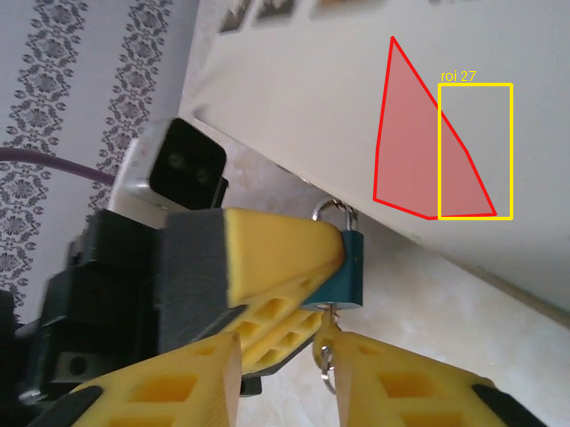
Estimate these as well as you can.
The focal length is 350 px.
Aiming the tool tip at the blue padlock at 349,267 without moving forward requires 0.020 metres right and 0.010 metres up.
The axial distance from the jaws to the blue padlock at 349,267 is 0.024 metres.
